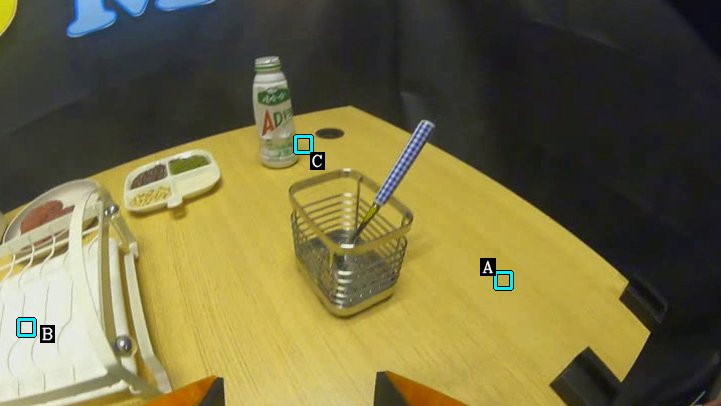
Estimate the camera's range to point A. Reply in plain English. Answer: 31.7 cm from the camera.
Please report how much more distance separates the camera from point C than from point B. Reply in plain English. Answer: Approximately 39.8 cm.
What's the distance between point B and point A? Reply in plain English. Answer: It's about 53.8 cm.
